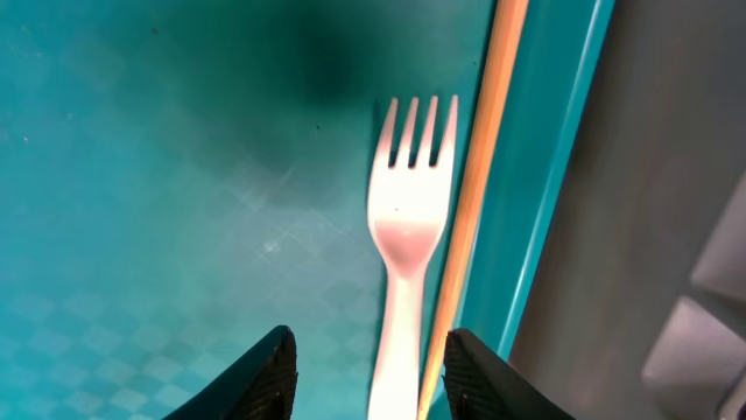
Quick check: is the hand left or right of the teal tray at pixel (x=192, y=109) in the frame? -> Right.
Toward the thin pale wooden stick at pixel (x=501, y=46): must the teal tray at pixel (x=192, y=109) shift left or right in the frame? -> Right.
